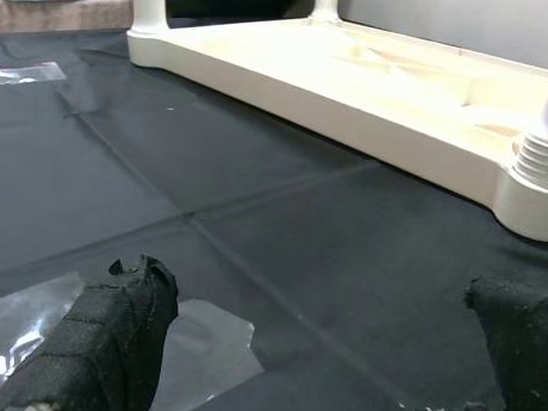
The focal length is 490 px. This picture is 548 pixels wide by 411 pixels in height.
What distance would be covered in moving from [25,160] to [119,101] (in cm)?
11.2

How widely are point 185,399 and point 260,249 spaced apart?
0.304 ft

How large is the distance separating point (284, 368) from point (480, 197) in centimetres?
18.0

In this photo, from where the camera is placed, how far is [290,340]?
18.7 centimetres

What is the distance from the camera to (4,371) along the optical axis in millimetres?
167

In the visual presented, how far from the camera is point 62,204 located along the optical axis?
261mm

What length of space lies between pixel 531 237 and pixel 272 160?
0.164m

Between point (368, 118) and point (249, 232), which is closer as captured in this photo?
point (249, 232)

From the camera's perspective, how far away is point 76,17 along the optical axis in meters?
0.774

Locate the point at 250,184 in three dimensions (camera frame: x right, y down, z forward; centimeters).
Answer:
(-1.4, -1.3, 29.7)

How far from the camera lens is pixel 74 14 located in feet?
2.529

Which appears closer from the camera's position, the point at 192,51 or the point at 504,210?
the point at 504,210

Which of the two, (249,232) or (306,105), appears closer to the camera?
(249,232)

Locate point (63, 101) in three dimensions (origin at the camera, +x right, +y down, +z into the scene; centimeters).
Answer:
(-16.1, -7.9, 38.4)

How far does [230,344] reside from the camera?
18.2 cm

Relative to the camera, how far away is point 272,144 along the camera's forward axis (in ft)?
1.143

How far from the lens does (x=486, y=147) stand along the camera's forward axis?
0.302 metres
